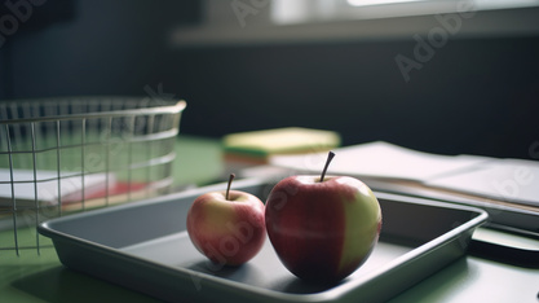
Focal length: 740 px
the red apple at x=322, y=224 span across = 8.0 centimeters
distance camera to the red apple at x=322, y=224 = 51.1 centimeters
